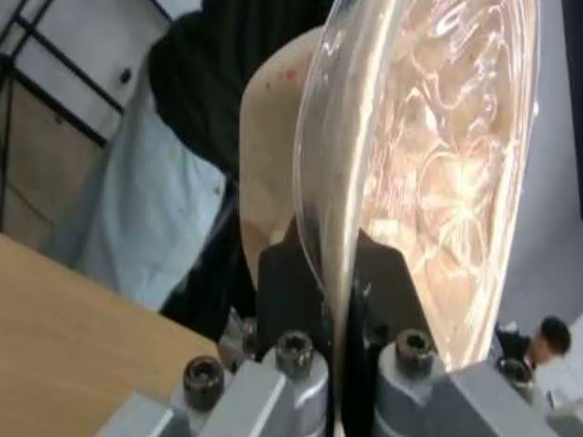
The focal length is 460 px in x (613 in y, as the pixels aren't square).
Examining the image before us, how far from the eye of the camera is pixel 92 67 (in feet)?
8.54

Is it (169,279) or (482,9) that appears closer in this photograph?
(482,9)

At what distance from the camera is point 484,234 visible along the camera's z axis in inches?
7.54

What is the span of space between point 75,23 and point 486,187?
8.888 feet

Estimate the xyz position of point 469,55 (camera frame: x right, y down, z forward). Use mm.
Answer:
(67, -46, 175)

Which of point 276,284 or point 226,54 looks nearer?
point 276,284

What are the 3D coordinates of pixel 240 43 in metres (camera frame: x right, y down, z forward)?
(-0.120, -0.303, 1.065)

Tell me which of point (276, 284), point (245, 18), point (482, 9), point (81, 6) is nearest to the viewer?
point (276, 284)

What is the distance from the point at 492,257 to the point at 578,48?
453.3cm

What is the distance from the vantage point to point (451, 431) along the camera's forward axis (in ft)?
0.28

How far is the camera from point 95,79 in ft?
8.66

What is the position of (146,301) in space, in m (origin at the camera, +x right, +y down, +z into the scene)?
(-0.374, 0.160, 1.155)

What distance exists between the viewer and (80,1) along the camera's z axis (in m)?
2.42

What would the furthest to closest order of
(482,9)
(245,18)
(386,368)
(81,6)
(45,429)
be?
(81,6) > (245,18) > (45,429) > (482,9) > (386,368)

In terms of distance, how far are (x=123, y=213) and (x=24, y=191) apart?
1130mm

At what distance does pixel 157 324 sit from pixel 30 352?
25.8 centimetres

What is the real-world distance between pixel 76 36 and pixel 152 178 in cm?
176.5

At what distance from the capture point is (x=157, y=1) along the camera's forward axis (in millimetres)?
2521

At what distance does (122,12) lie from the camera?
2.54m

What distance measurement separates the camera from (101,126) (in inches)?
106.85

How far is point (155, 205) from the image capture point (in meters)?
1.11

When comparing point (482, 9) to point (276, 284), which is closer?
point (276, 284)

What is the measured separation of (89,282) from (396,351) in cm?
65.3
